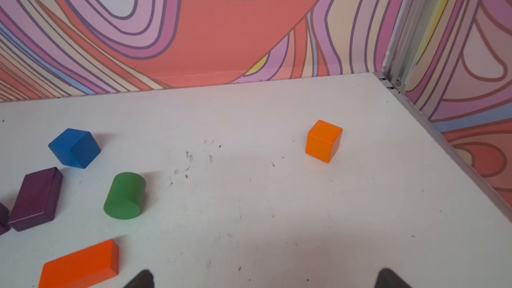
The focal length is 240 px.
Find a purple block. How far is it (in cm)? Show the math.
Pixel: (33, 211)
Opposite edges: (19, 192), (56, 206)
Size in the image = √((56 − 19)² + (206 − 192)²) = 40 px
True size ≈ 3.9 cm
Depth = focal length × true size ÷ size in the image = 240 × 3.9 ÷ 40 = 23.4 cm
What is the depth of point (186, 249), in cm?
21.0
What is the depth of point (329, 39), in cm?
41.8
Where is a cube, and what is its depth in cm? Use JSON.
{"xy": [76, 149], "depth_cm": 26.7}
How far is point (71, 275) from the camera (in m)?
0.186
